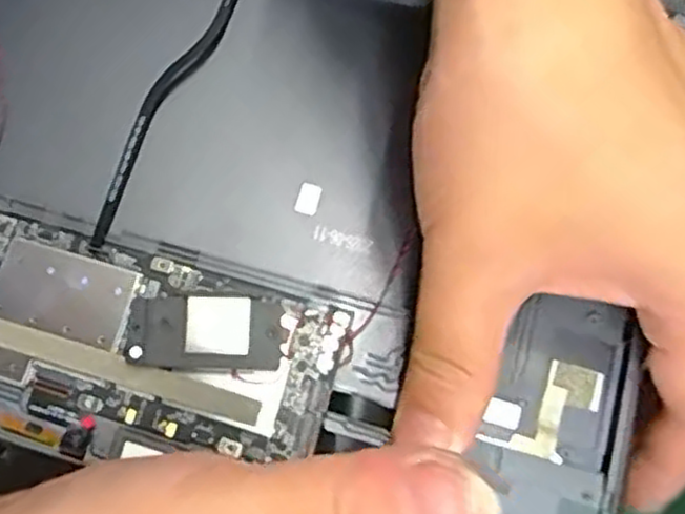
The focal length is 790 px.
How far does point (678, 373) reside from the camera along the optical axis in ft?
0.638

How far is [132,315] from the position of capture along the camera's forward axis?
0.201 metres

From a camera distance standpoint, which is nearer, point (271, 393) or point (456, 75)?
point (456, 75)

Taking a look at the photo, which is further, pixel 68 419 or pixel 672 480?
pixel 672 480

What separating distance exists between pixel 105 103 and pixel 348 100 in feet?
0.723

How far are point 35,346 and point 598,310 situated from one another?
0.147m

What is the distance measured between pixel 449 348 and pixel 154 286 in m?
0.077

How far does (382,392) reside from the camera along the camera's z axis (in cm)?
20.7

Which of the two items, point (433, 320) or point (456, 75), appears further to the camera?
point (433, 320)

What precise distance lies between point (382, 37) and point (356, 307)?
0.083 meters

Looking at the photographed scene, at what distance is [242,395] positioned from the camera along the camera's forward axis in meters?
0.200

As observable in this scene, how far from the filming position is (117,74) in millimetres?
409

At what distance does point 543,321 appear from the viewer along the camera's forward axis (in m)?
0.217

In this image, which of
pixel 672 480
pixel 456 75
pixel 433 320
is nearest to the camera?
pixel 456 75

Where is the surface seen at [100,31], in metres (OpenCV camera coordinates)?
(-0.129, -0.121, 0.405)

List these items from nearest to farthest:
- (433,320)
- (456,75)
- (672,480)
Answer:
(456,75), (433,320), (672,480)

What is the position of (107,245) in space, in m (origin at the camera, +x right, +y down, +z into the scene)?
(-0.065, -0.003, 0.209)

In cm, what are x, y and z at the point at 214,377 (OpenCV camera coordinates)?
(-3.3, 3.1, 20.0)

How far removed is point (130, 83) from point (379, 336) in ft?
0.855

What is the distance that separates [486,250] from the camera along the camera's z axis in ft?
0.585

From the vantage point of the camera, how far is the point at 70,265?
20.5cm

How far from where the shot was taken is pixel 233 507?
0.154 meters
